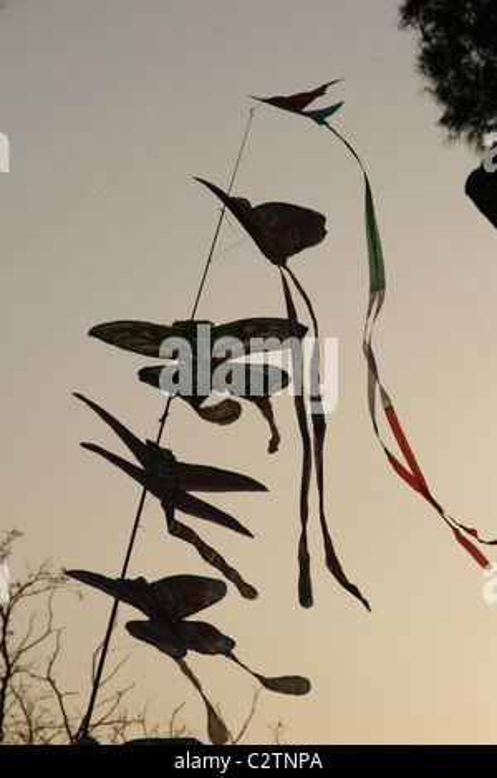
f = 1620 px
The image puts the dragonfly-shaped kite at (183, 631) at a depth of 3.86 m.
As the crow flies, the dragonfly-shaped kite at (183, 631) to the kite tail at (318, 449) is 0.54 m.
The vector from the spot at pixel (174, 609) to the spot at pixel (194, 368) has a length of 0.66 m.
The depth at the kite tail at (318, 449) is 3.90 m.
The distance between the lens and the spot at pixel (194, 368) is 4.20 m.
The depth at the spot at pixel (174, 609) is 3.89 m.
